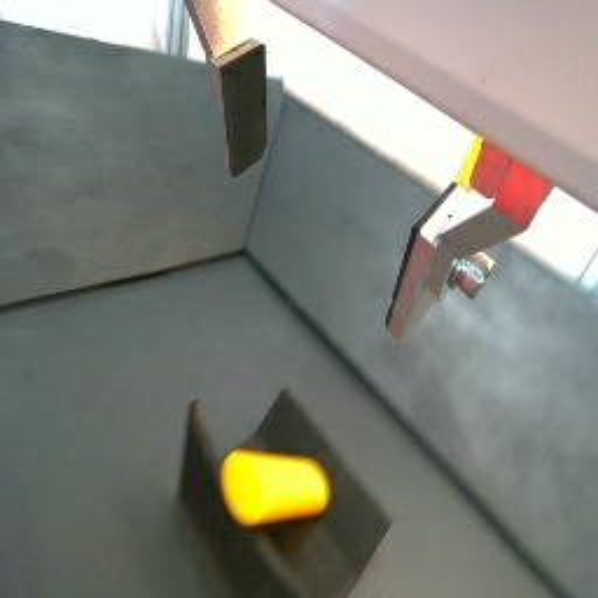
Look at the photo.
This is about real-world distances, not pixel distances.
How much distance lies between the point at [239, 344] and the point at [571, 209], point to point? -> 42.4 centimetres
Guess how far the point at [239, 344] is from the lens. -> 40.3 centimetres
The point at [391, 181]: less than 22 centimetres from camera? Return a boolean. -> false
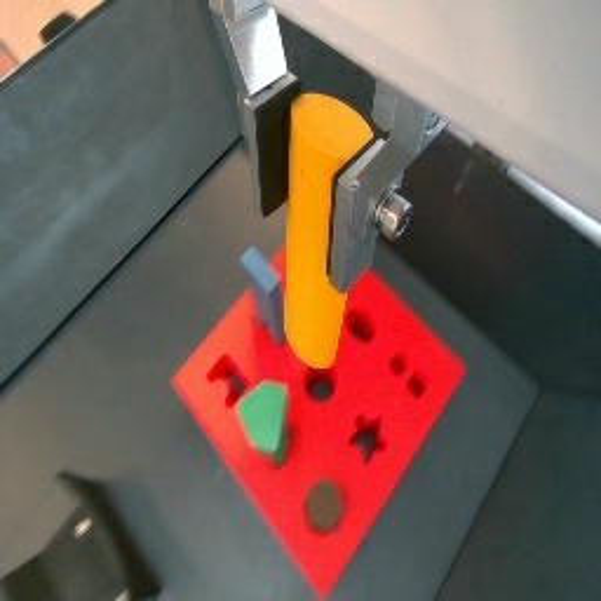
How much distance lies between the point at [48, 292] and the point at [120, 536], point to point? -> 26.1 centimetres
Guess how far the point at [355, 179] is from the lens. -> 11.1 centimetres
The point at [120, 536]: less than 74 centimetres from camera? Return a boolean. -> true
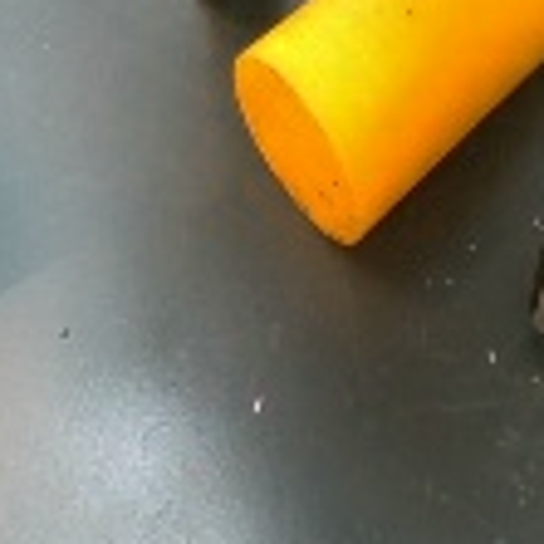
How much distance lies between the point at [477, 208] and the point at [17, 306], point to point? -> 8.3 centimetres
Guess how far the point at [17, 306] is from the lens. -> 13.6 centimetres
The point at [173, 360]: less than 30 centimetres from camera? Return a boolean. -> true
